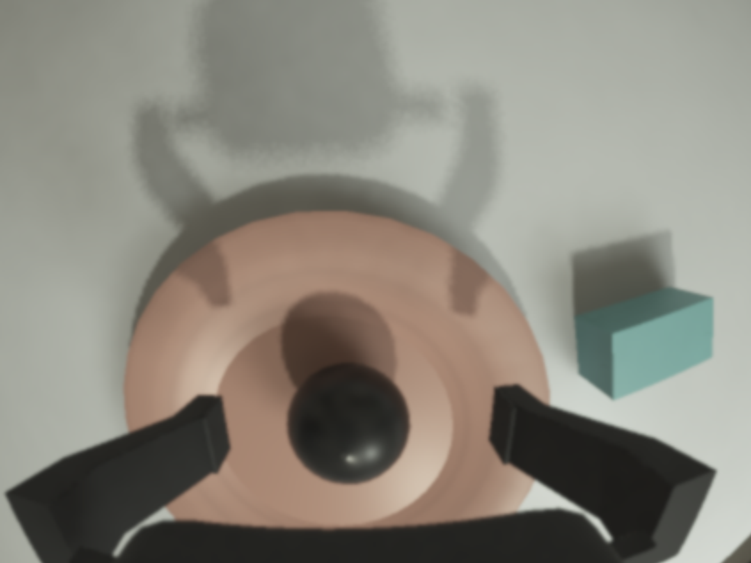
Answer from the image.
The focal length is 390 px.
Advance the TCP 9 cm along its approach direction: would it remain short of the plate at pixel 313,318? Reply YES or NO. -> NO
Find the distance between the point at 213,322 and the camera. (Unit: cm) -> That's 17 cm.
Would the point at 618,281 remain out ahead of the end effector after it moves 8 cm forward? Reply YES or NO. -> NO
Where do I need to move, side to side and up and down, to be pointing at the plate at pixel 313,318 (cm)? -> 2 cm to the left and 2 cm up to line up with the plate at pixel 313,318.
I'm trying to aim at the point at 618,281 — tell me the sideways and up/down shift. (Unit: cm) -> Shift 13 cm to the right and 4 cm up.
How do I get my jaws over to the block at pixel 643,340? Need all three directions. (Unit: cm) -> About 12 cm to the right, 2 cm up and 2 cm forward.
